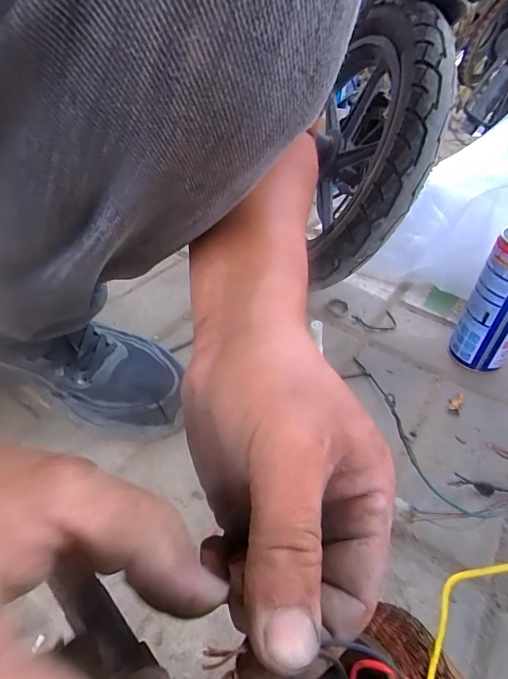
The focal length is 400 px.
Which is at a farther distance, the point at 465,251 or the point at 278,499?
the point at 465,251

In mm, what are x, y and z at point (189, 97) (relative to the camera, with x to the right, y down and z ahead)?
(-18, -68, 113)

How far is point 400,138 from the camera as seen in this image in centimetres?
36.3

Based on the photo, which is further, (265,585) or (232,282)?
(232,282)

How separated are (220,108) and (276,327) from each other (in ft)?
0.248

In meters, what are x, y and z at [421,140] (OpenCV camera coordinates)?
(0.153, -0.181, 0.357)

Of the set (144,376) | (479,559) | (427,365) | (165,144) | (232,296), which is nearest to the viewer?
(165,144)

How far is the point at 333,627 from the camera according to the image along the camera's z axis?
117 mm

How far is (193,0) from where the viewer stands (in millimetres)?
94

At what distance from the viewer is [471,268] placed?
54.1 centimetres

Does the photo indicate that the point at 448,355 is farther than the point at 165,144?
Yes

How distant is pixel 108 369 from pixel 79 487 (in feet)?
0.906

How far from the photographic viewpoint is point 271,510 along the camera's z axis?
4.57 inches

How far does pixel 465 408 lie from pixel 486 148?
0.443 m

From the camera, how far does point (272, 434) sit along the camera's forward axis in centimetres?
12.2

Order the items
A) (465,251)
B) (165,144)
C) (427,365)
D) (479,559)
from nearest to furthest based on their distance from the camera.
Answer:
(165,144) < (479,559) < (427,365) < (465,251)

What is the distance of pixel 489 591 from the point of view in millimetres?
291

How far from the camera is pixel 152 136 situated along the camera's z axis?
127mm

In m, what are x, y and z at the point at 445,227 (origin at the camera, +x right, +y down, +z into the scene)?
(0.281, -0.164, 0.575)

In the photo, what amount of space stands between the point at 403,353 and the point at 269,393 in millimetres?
403

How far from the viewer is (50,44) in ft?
0.344

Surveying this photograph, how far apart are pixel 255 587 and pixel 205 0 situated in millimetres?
149
